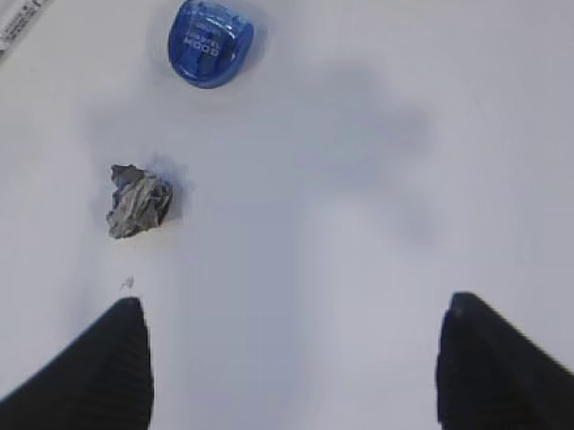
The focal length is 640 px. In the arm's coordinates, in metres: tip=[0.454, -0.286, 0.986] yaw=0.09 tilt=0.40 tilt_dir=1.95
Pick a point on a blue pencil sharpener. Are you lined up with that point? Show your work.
Blue pencil sharpener: pixel (209, 39)
Going straight down, the gripper lands at: (326, 212)
Gap right in the image ≈ -0.056 m
Gap up in the image ≈ 0.083 m
Image right, in the arm's axes = (cos(yaw), sin(yaw)) = (cos(0.09), sin(0.09)) = (0.996, 0.090)
Image up, in the arm's axes = (-sin(yaw), cos(yaw)) = (-0.090, 0.996)
Move = gap right * image right + gap up * image up = -0.056 * (0.996, 0.090) + 0.083 * (-0.090, 0.996) = (-0.063, 0.078) m
New position = tip + move = (0.454, -0.286) + (-0.063, 0.078) = (0.391, -0.208) m
Distance to move = sqrt((-0.063)^2 + 0.078^2) = 0.100 m
Lined up (within 0.02 m)? 0.100 >= 0.02, so no
